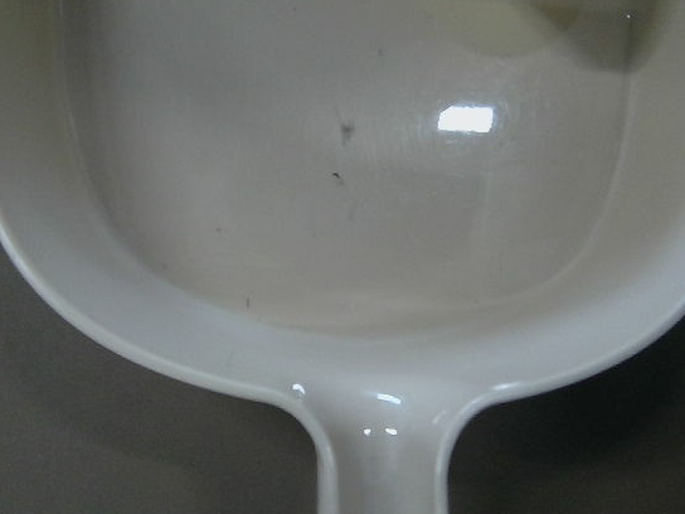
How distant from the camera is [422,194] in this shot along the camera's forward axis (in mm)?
210

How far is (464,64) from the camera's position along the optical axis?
0.21 meters

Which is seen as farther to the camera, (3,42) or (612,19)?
(612,19)

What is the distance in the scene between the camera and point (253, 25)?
0.685 feet

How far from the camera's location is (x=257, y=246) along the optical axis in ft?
0.67

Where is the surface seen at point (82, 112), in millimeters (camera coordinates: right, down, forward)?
(-90, -50, 201)

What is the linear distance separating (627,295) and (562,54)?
0.09 metres

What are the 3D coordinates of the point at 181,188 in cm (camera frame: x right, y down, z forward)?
(-5.6, -2.4, 20.3)

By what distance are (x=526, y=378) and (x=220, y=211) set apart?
113mm

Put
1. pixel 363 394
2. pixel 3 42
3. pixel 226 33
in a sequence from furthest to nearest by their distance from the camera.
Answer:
pixel 226 33 → pixel 3 42 → pixel 363 394

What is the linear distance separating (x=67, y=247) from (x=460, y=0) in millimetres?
162

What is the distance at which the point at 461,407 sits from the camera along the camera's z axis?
151 mm

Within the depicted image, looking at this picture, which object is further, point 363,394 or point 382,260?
point 382,260

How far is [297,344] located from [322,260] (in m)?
0.04

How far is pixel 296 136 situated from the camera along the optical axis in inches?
8.16

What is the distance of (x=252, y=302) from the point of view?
0.651 ft

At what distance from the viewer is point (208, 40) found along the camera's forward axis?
0.679ft

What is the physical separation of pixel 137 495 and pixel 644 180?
8.14 inches

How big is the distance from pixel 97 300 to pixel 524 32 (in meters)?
0.17

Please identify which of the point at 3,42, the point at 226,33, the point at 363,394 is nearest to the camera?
the point at 363,394

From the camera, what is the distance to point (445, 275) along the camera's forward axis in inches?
8.19

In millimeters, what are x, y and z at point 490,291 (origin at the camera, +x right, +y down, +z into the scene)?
(52, 12, 208)
